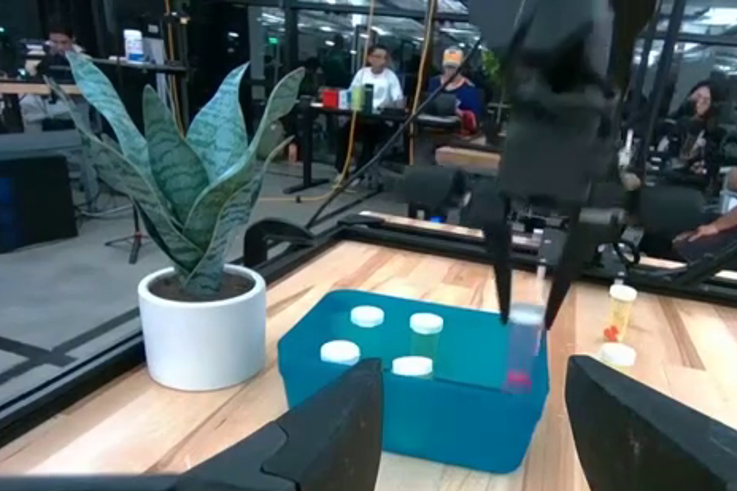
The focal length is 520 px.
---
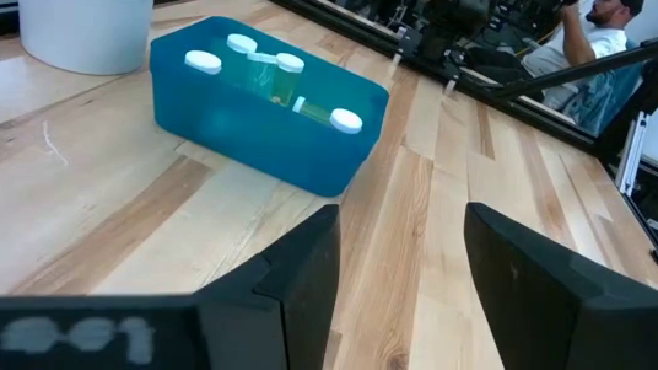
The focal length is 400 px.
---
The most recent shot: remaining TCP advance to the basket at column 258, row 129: 20.2 centimetres
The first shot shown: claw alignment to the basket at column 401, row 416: 3.4 centimetres left; 14.3 centimetres down
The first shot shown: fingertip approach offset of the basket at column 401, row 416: 20.1 centimetres
